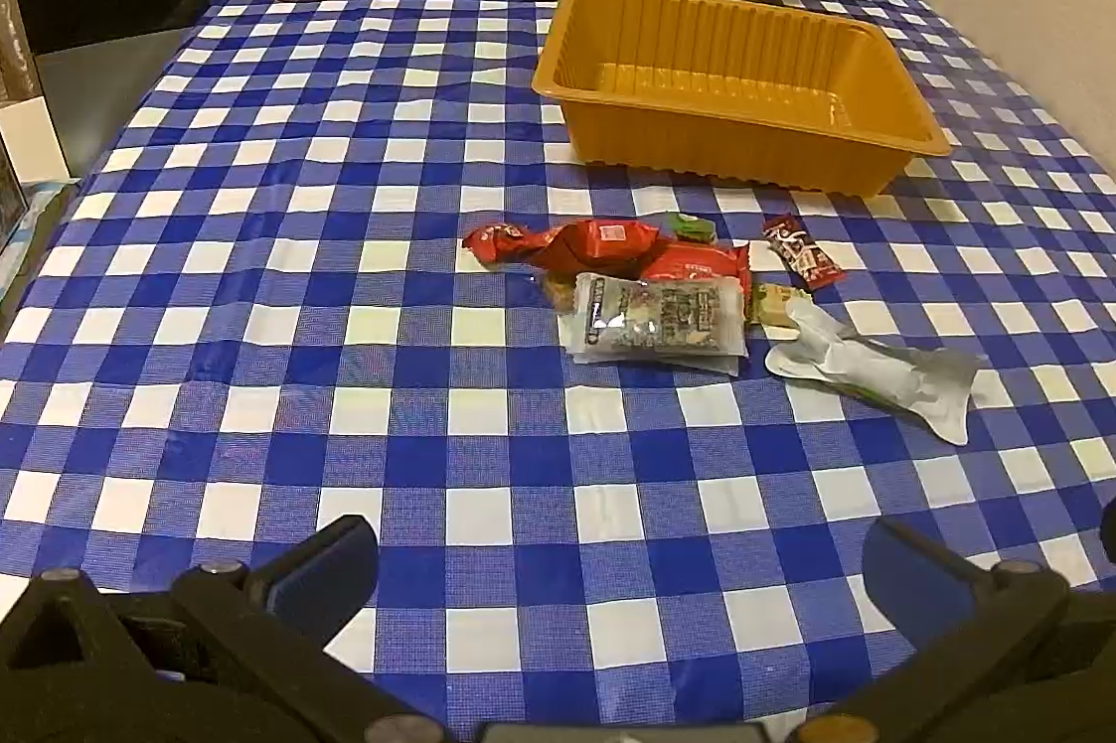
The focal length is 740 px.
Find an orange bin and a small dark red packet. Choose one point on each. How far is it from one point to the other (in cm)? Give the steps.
Orange bin: pixel (787, 96), depth ~ 58.5 cm
Small dark red packet: pixel (787, 235), depth ~ 42.9 cm
Gap in the image plane ~ 14.7 cm
Depth gap = 58.5 - 42.9 = 15.6 cm
Distance = sqrt(gap in the image plane**2 + depth gap**2) = sqrt(14.7**2 + 15.6**2) = 21.4 cm
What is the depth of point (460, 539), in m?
0.288
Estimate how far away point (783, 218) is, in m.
0.448
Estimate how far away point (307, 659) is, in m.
0.070
